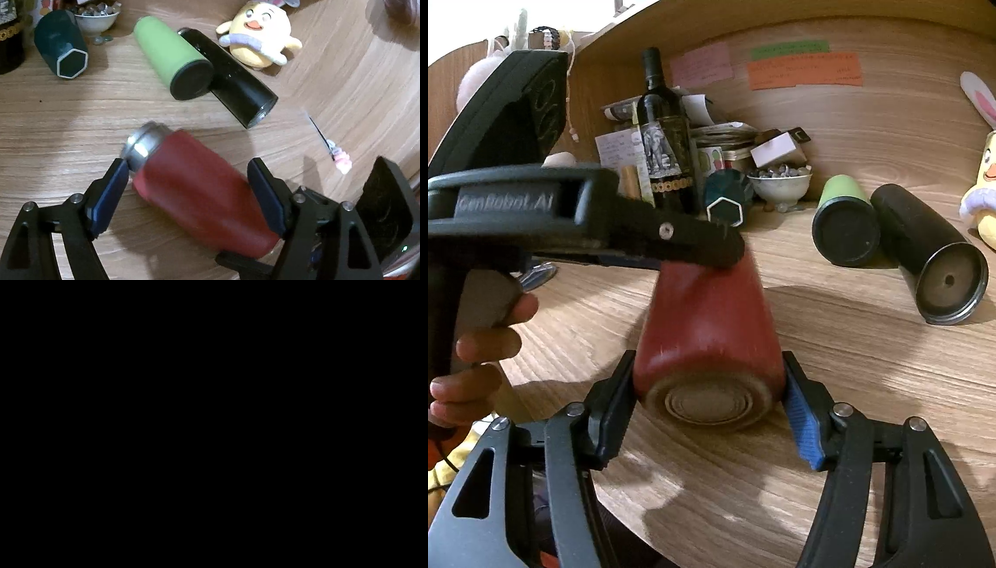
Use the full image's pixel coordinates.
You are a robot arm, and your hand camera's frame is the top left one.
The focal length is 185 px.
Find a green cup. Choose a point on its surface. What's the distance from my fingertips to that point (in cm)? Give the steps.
Where the fingertips would meet: pixel (188, 161), depth ≈ 13.1 cm
Green cup: pixel (171, 53), depth ≈ 23.0 cm
Forward = object depth - fingertip depth = 23.0 - 13.1 = 9.9 cm
Right of the fingertips ≈ -2.3 cm
Down from the fingertips ≈ -11.3 cm
Straight-line distance = √(forward² + right² + down²) = √(9.9² + (-2.3)² + (-11.3)²) = 15.2 cm
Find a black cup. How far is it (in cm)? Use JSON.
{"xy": [231, 77], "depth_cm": 24.9}
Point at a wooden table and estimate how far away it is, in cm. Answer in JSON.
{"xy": [39, 134], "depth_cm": 13.8}
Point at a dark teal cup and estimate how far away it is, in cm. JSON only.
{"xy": [61, 46], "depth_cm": 16.7}
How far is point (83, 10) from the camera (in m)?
0.24
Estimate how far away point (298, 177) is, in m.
0.23
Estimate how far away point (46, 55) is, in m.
0.17
